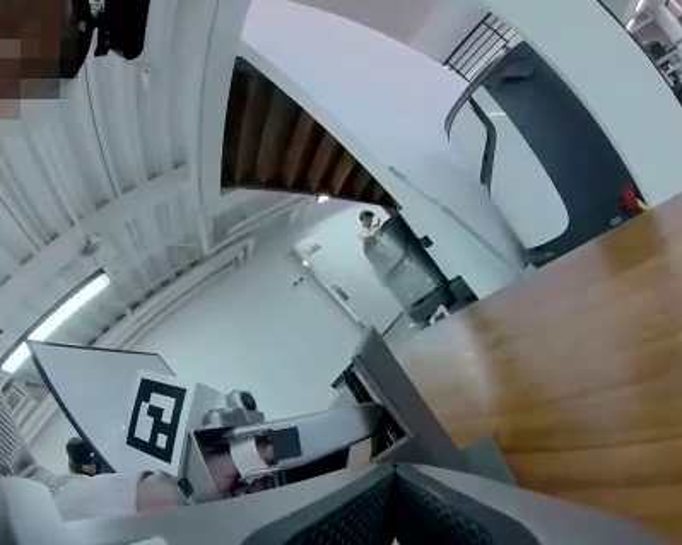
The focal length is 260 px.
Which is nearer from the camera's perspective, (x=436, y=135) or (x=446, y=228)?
(x=446, y=228)

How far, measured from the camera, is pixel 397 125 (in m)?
1.429

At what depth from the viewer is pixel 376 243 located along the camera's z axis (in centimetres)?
257.6

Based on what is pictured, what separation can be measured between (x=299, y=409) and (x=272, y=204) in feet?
8.664

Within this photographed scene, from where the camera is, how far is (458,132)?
1181 millimetres

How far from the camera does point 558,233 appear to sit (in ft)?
3.151

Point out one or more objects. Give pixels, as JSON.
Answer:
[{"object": "pen holder", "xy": [399, 388]}]

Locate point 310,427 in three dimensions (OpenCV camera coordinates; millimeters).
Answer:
(-24, 99, 150)

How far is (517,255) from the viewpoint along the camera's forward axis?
1.286 metres

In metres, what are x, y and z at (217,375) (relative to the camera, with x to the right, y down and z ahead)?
(-1.582, 1.202, 3.016)

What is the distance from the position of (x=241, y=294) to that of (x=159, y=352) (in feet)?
4.244

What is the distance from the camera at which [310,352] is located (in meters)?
3.471

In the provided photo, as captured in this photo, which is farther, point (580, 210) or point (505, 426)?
point (580, 210)

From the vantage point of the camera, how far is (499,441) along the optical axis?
170 mm

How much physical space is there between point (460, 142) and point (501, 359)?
1.275m

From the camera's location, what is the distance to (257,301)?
11.787ft

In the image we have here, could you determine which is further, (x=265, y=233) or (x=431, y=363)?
(x=265, y=233)

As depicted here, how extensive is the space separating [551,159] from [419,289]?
5.704 feet
